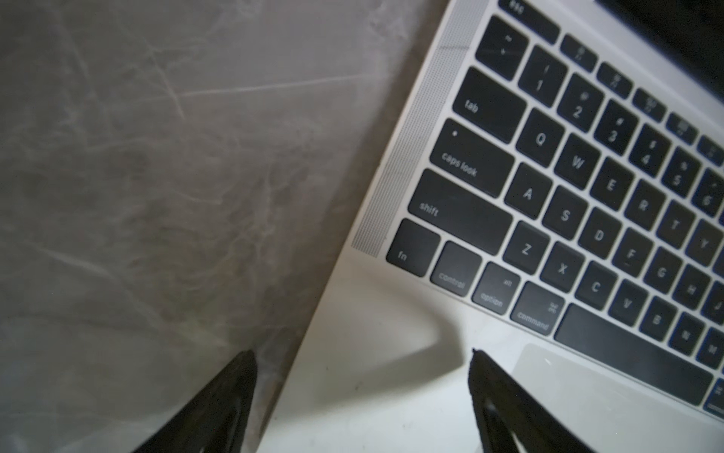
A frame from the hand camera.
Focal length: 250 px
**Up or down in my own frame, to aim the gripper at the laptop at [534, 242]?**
Up.

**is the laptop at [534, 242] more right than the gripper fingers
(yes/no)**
Yes.

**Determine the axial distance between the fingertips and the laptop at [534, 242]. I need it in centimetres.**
2.4 centimetres.

